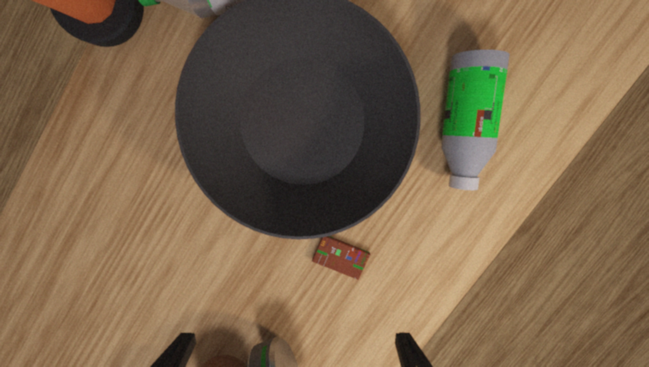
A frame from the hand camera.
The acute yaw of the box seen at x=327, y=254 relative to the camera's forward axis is 66 degrees.
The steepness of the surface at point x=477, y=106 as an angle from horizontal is 17 degrees.
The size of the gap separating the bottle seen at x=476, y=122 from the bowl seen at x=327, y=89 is 5.0 centimetres.
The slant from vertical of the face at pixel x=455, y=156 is 33 degrees.
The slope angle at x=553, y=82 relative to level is 0 degrees.
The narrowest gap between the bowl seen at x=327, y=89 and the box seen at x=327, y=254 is 4.7 centimetres.
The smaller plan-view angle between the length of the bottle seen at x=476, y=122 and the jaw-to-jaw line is 87 degrees.
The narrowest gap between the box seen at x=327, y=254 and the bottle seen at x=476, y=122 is 12.0 centimetres.
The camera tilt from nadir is 10 degrees.
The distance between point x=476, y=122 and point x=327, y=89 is 15.7 centimetres.
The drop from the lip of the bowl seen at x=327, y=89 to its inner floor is 6.2 centimetres.
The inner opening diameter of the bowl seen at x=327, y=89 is 22.3 centimetres.
